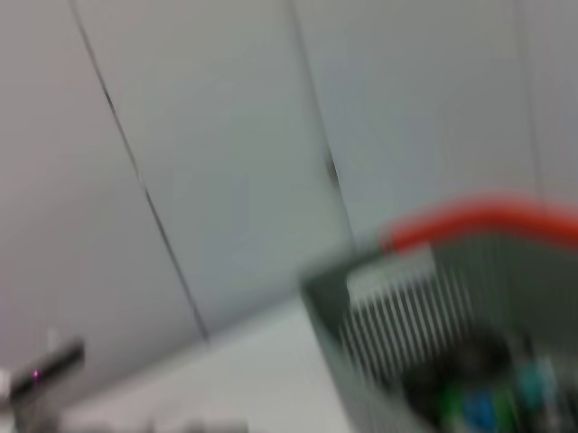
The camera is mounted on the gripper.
Comparing point (x=418, y=327) and point (x=105, y=327), the more distant object is point (x=105, y=327).
Of point (x=398, y=144) and the bin @ (x=470, y=352), the lower depth value goes to the bin @ (x=470, y=352).
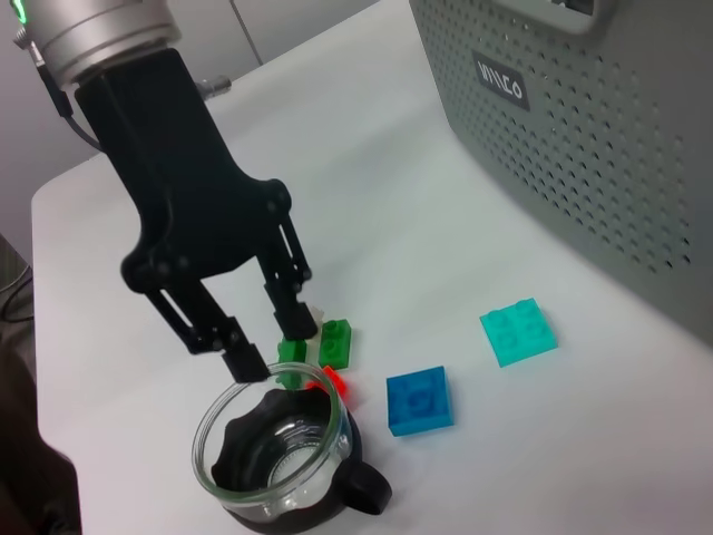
Comparing point (x=80, y=145) and the teacup @ (x=279, y=445), the more distant object is point (x=80, y=145).
Of the green blocks @ (x=335, y=346) and point (x=351, y=511), the lower depth value goes to point (x=351, y=511).
